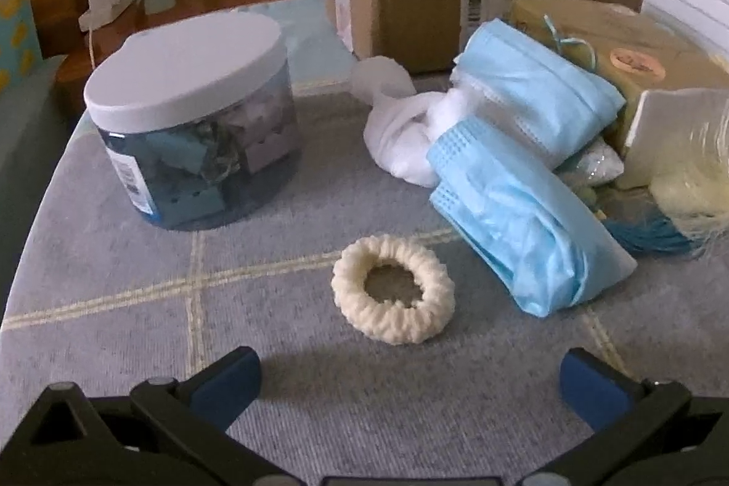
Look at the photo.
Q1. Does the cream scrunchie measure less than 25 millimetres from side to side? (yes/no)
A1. no

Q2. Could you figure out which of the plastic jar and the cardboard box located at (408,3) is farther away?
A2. the cardboard box

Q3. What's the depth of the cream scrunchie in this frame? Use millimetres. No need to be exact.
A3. approx. 152 millimetres

